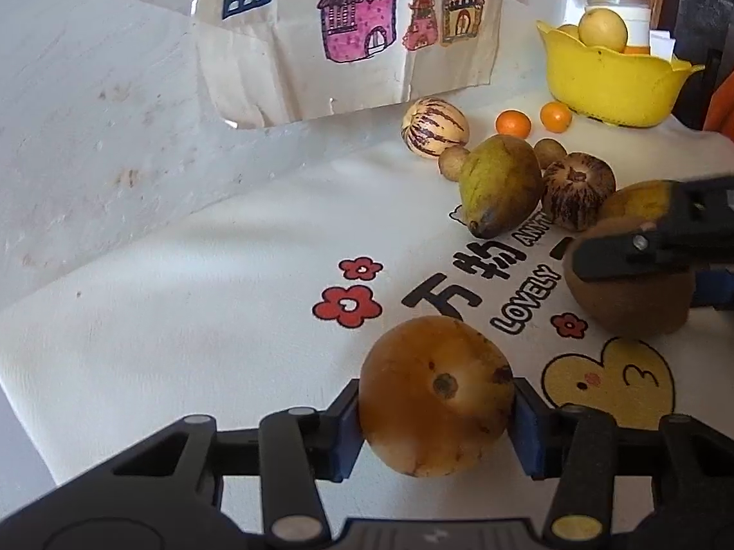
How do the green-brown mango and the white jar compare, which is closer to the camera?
the green-brown mango

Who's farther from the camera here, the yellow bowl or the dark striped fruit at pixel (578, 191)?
the yellow bowl

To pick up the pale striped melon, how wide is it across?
approx. 2.0 in

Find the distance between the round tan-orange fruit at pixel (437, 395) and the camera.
approx. 4.8 in

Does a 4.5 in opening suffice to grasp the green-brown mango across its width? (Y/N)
Y

